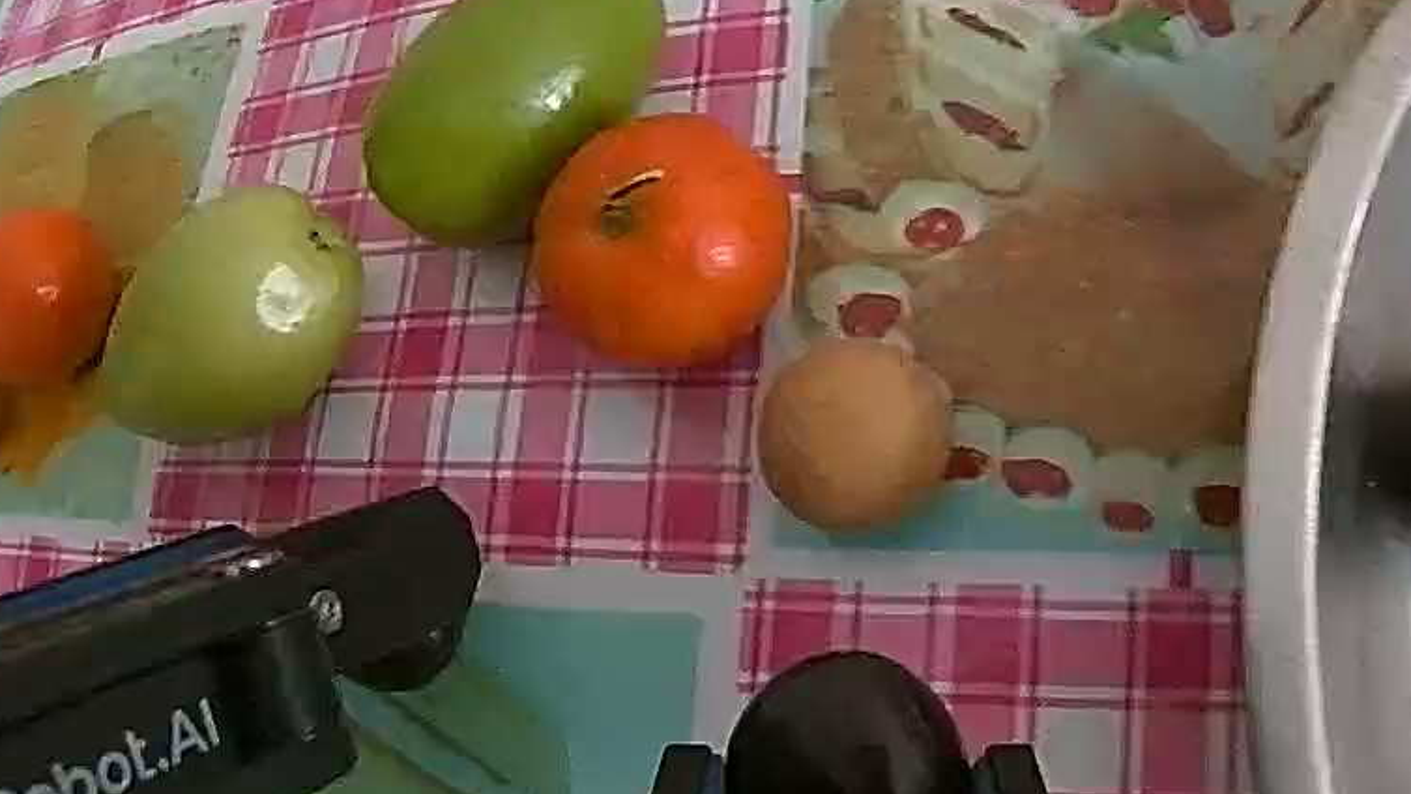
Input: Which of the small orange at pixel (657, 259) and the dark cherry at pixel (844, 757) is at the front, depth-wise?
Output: dark cherry
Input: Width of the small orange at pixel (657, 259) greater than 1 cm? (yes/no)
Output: yes
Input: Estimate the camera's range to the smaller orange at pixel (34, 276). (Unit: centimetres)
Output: 18.3
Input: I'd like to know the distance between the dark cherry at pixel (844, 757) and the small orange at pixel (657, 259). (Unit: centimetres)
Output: 7.1
